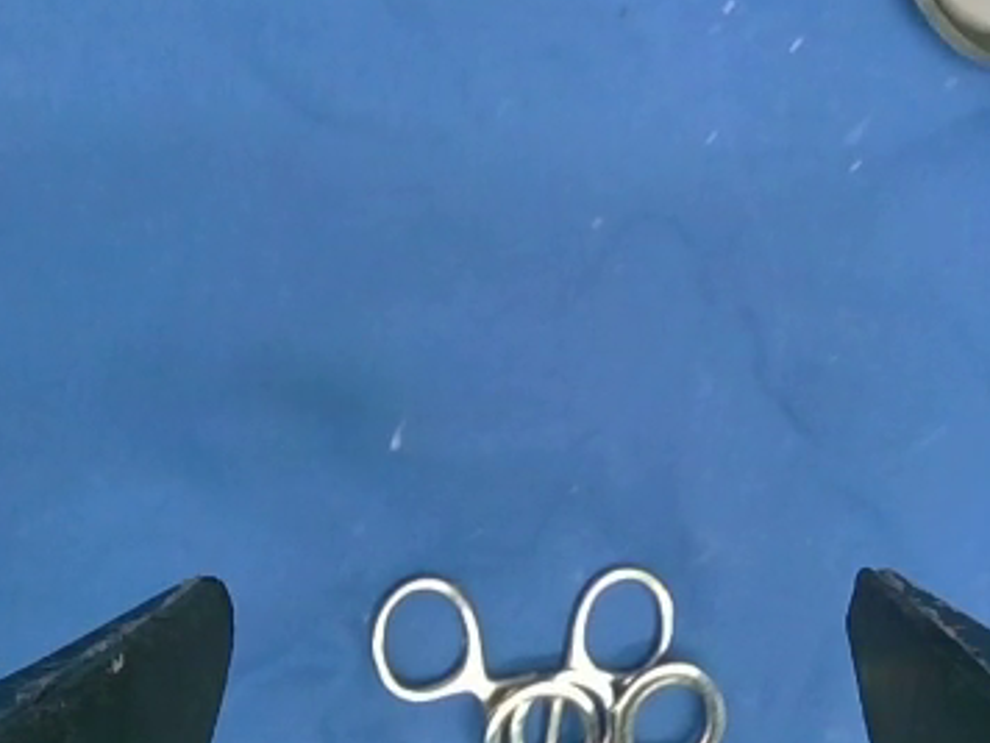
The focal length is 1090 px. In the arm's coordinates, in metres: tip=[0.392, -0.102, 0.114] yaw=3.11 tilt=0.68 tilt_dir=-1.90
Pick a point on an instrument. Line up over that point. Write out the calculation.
Instrument: pixel (604, 694)
Where the gripper would land: (458, 439)
Error right in the image ≈ 0.034 m
Error up in the image ≈ -0.063 m
Image right, in the arm's axes = (cos(yaw), sin(yaw)) = (cos(3.11), sin(3.11)) = (-1.000, 0.032)
Image up, in the arm's axes = (-sin(yaw), cos(yaw)) = (-0.032, -1.000)
Move = error right × image right + error up × image up = 0.034 × (-1.000, 0.032) + (-0.063) × (-0.032, -1.000) = (-0.032, 0.064) m
Target = tip + move = (0.392, -0.102) + (-0.032, 0.064) = (0.360, -0.038) m
Distance to move = √((-0.032)² + 0.064²) = 0.072 m
Lined up before moving (within 0.02 m)? 0.072 ≥ 0.02, so no
